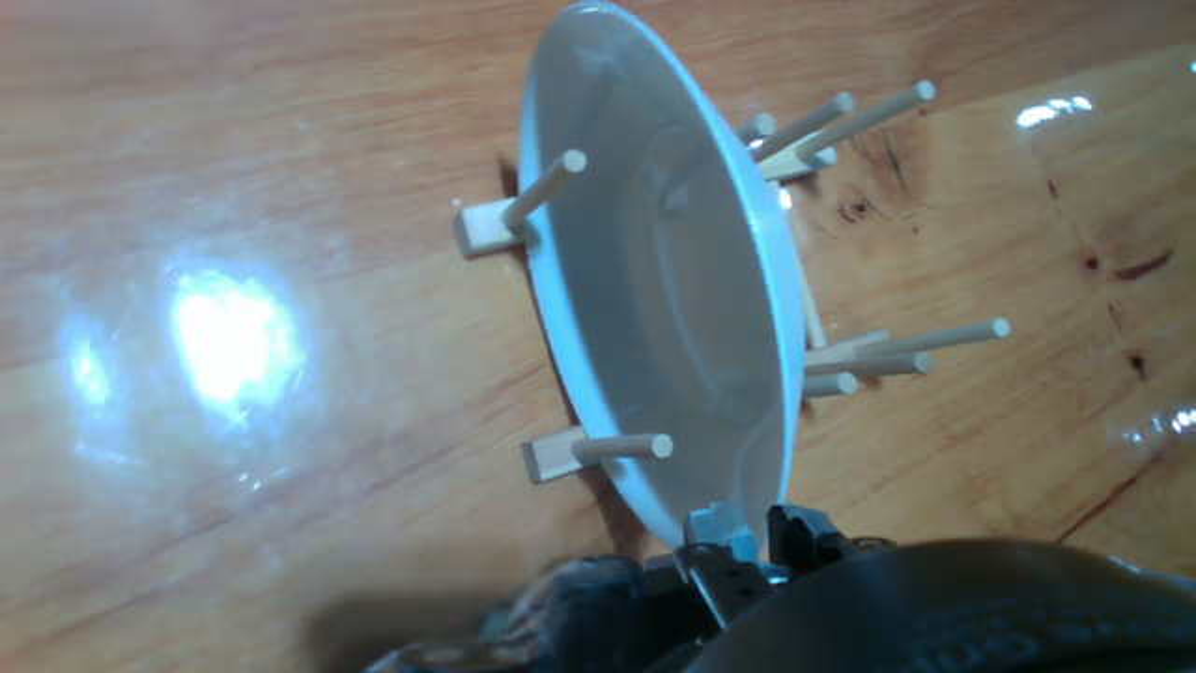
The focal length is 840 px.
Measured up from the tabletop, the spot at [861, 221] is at 0 millimetres.
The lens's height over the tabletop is 391 millimetres.
